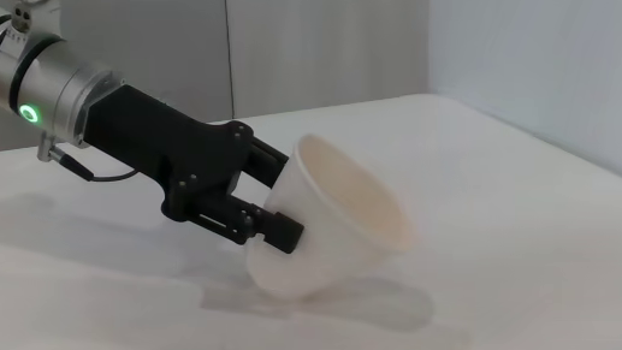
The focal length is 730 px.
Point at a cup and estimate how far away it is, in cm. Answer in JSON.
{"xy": [335, 223], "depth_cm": 38.5}
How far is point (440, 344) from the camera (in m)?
0.399
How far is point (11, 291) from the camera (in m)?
0.467
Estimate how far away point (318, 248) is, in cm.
39.6
